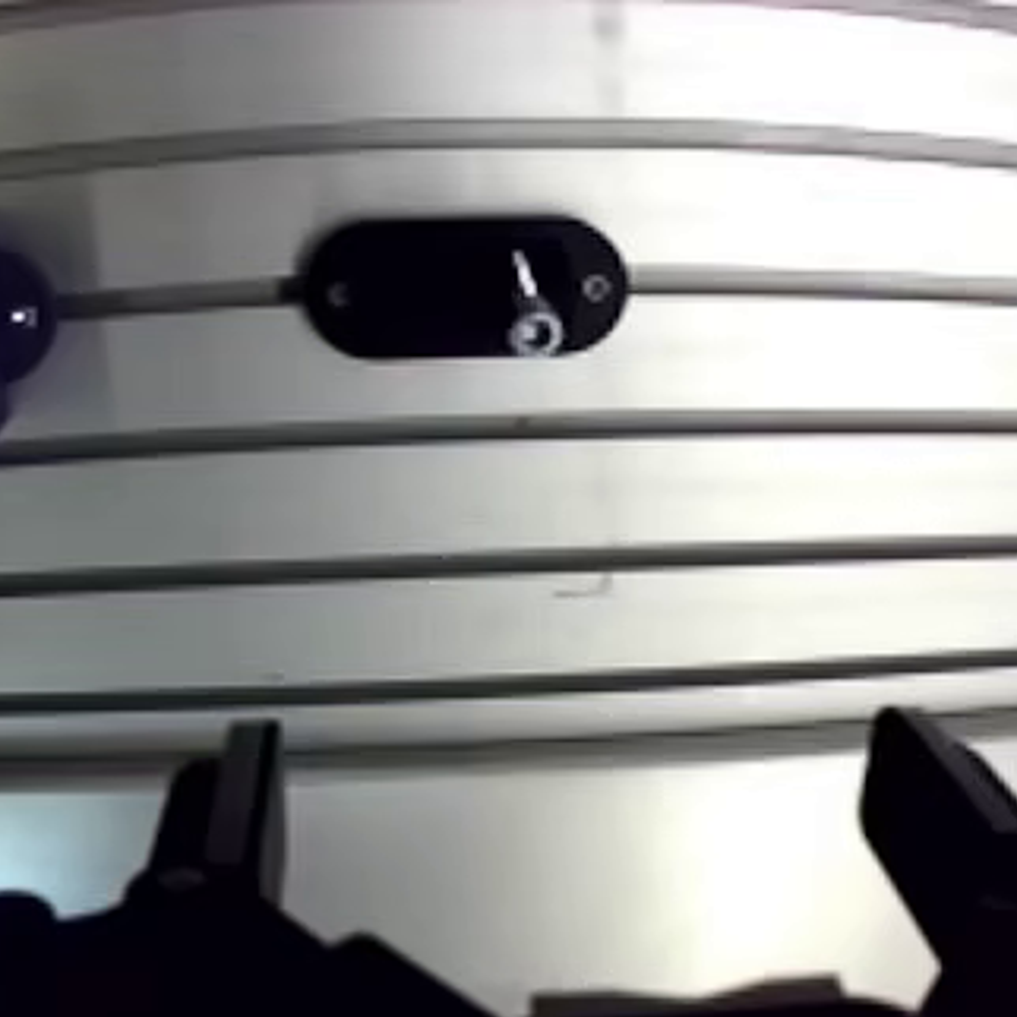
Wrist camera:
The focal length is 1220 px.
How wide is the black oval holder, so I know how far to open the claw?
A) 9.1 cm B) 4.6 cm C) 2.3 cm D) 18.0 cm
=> B
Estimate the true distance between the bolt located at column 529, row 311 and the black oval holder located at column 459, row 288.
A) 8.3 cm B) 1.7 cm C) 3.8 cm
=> C
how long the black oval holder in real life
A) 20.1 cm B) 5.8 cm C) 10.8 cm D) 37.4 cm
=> C
